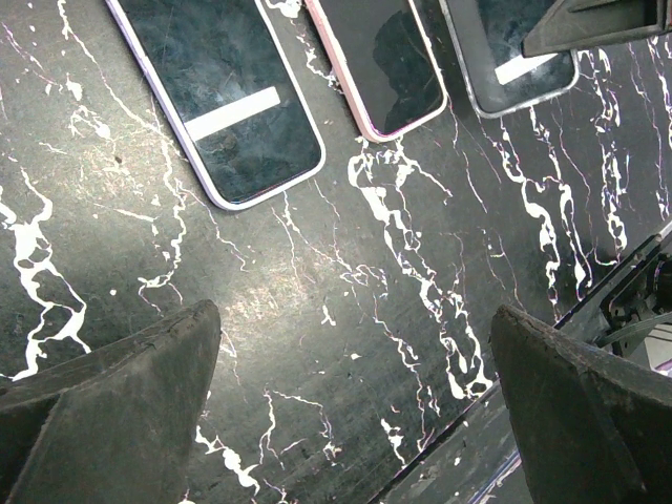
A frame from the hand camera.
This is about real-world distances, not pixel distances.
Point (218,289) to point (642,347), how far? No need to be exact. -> 0.46 m.
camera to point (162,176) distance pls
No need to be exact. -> 0.25 m.
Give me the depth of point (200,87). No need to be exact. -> 0.24 m.
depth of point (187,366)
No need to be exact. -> 0.12 m.
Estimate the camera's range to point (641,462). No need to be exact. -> 0.07 m.
